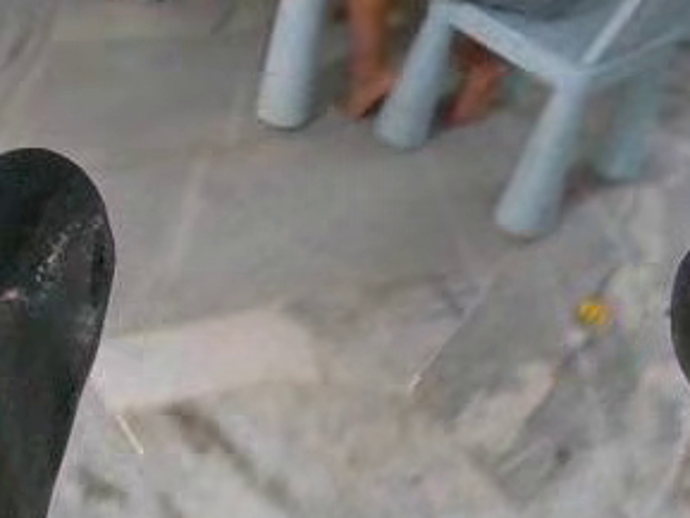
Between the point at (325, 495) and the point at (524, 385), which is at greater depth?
The point at (524, 385).
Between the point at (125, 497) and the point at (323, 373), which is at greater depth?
The point at (323, 373).
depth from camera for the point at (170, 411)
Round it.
1.08 m.
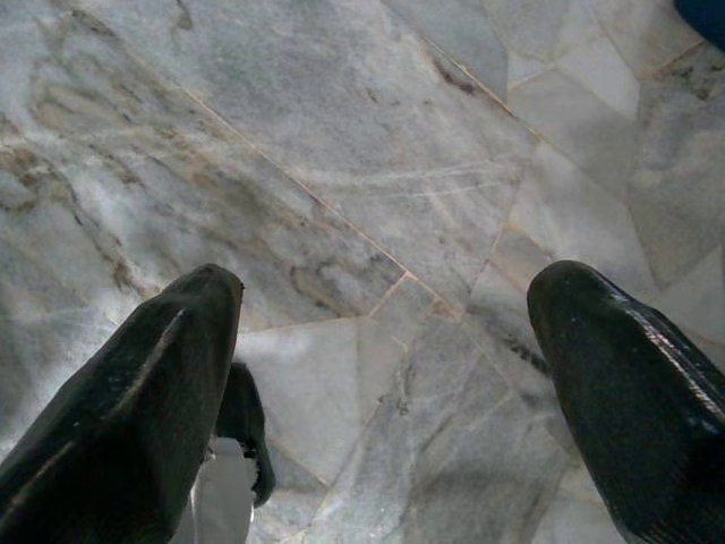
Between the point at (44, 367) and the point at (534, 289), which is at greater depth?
The point at (44, 367).
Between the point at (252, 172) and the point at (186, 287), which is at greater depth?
The point at (252, 172).
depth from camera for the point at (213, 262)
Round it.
0.64 m.
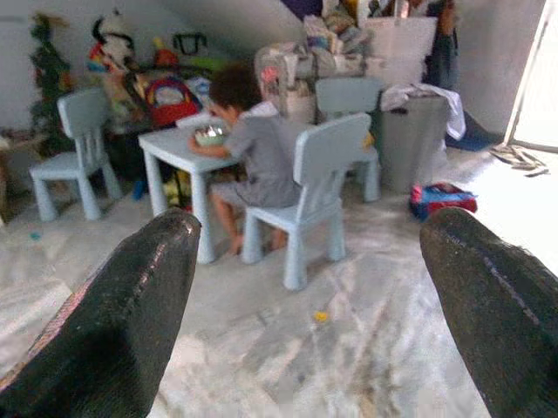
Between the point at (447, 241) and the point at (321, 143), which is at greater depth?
The point at (321, 143).
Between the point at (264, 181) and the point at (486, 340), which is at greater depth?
The point at (264, 181).
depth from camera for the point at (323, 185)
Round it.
1.20 m.
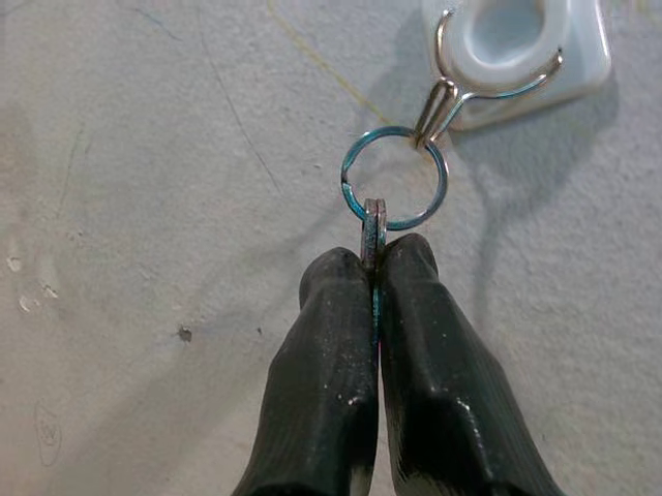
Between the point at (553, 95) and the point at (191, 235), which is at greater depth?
The point at (191, 235).
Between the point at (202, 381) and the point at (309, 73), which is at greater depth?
The point at (202, 381).
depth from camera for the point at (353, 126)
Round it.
0.14 m.
